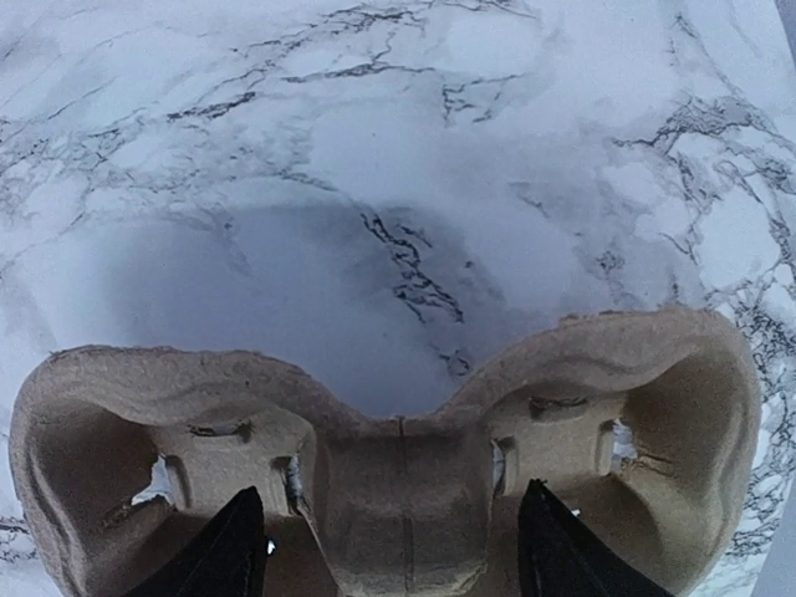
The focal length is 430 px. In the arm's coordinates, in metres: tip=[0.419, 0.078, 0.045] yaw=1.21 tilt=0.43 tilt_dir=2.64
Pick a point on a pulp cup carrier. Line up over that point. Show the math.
Pulp cup carrier: at (387, 486)
Going straight down, the gripper lands at: (392, 512)
Error right in the picture ≈ -0.003 m
Error up in the picture ≈ 0.018 m
Picture right, in the arm's axes = (cos(yaw), sin(yaw)) = (cos(1.21), sin(1.21)) = (0.353, 0.936)
Picture up, in the arm's axes = (-sin(yaw), cos(yaw)) = (-0.936, 0.353)
Move = error right × picture right + error up × picture up = -0.003 × (0.353, 0.936) + 0.018 × (-0.936, 0.353) = (-0.018, 0.004) m
New position = tip + move = (0.419, 0.078) + (-0.018, 0.004) = (0.401, 0.082) m
Distance to move = √((-0.018)² + 0.004²) = 0.018 m
Lined up to begin with (within 0.02 m)? 0.018 < 0.02, so yes
